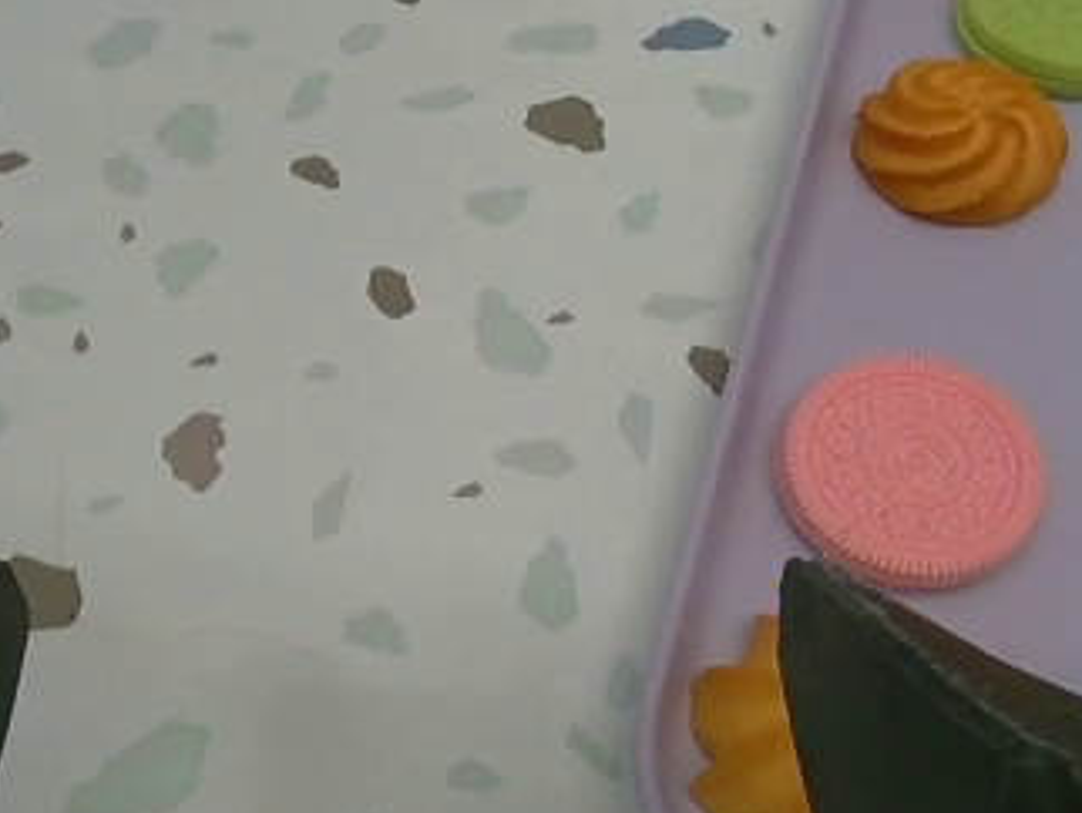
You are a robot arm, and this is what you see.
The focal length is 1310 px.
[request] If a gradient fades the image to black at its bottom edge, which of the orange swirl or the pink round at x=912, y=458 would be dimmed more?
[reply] the pink round
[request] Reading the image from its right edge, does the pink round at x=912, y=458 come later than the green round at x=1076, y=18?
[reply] yes
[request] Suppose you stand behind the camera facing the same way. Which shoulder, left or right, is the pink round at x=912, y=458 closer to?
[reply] right
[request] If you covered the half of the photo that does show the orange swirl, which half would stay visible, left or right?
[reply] left
